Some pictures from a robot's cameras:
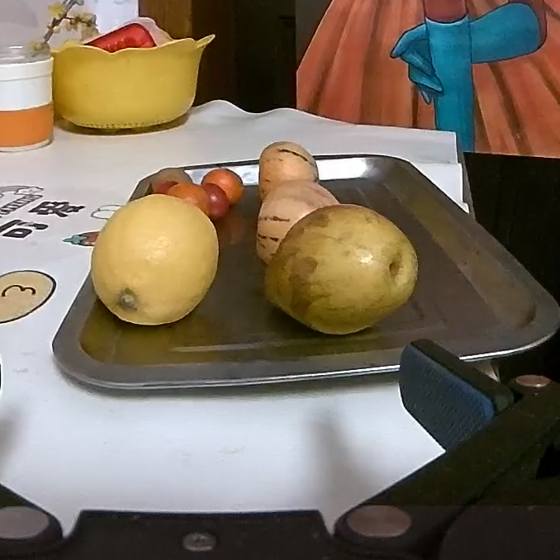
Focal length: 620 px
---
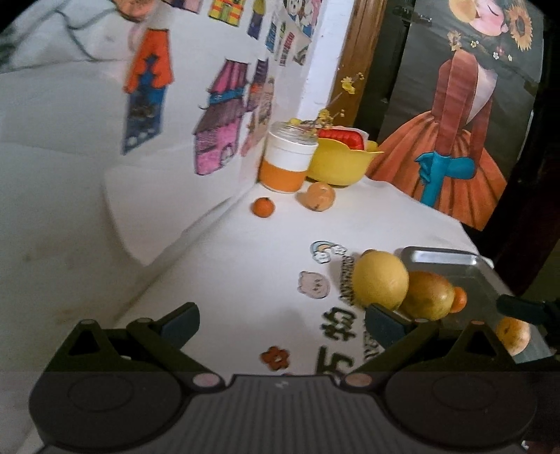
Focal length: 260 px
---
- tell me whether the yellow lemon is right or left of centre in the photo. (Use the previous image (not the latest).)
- left
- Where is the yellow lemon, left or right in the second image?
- right
